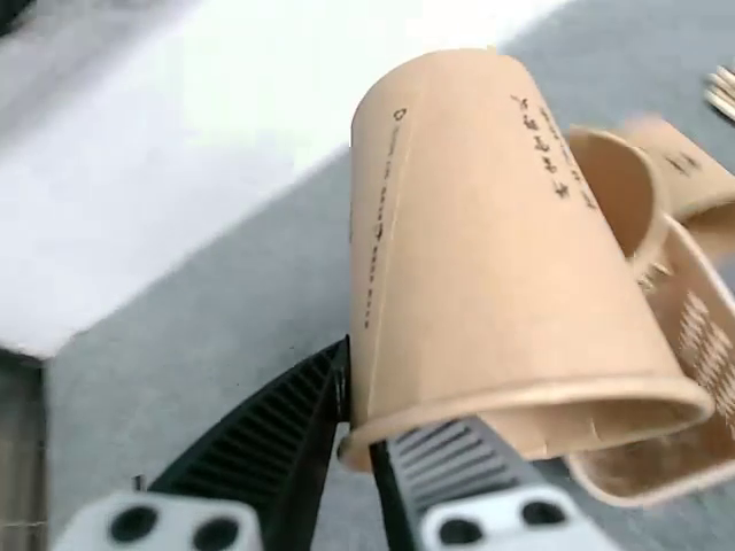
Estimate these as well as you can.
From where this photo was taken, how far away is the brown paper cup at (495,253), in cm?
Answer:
10.6 centimeters
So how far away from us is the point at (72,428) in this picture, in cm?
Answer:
54.4 centimeters
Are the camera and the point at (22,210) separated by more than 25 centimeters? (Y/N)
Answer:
Y
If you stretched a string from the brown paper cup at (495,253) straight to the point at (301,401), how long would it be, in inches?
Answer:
2.0 inches
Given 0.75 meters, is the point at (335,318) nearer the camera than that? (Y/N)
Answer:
Y
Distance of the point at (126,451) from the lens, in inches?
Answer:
19.6 inches
